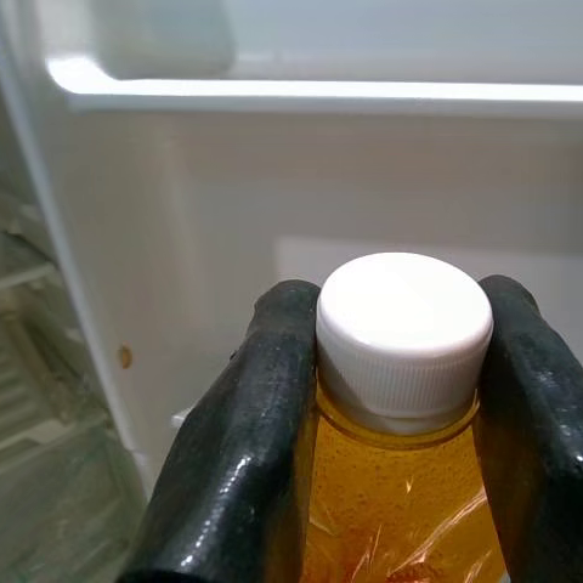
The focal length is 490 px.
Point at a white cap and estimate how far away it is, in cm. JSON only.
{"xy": [406, 322], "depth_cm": 7.2}
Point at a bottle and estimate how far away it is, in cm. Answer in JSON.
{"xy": [400, 513], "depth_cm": 9.0}
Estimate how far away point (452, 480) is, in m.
0.09
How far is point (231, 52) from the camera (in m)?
0.24
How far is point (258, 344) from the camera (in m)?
0.07
